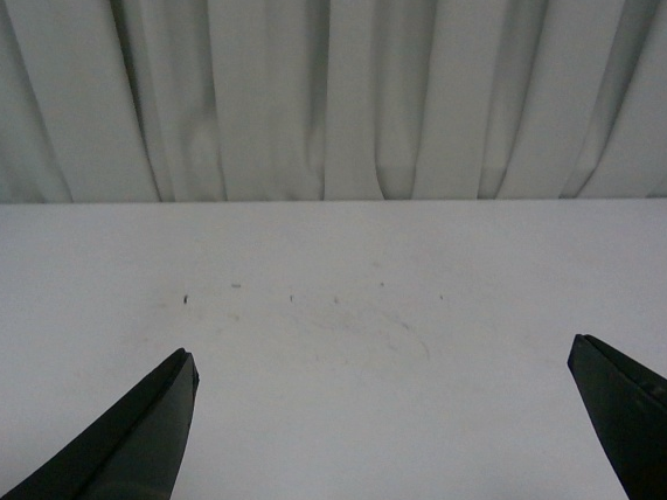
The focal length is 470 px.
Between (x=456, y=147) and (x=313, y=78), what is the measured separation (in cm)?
20.4

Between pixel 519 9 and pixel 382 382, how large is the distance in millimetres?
454

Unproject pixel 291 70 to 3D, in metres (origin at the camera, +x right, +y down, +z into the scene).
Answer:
(-0.050, -0.214, 0.553)

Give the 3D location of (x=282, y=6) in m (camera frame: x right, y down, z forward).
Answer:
(-0.057, -0.271, 0.511)

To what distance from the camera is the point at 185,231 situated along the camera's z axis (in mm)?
632

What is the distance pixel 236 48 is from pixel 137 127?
0.556 ft

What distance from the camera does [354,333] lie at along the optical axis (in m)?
0.470

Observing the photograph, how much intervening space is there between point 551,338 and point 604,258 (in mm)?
185

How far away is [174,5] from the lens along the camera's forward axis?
1.694 feet

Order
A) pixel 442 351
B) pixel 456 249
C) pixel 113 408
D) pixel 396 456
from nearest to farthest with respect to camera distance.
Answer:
pixel 113 408 < pixel 396 456 < pixel 442 351 < pixel 456 249

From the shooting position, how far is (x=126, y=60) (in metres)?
0.554

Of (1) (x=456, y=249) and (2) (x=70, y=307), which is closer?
(2) (x=70, y=307)

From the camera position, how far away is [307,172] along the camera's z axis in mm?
628

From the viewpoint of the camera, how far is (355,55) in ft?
1.771

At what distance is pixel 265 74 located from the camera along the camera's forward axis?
54.9 centimetres

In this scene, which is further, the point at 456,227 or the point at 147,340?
the point at 456,227

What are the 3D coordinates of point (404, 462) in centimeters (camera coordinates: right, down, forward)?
(5.5, 16.3, 35.7)

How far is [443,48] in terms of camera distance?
21.17 inches

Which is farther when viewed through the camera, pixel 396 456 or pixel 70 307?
pixel 70 307

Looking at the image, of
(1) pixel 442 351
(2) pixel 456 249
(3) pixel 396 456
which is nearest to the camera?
(3) pixel 396 456

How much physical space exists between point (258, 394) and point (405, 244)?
289 millimetres

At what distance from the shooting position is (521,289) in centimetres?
52.8

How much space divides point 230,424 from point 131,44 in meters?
0.448
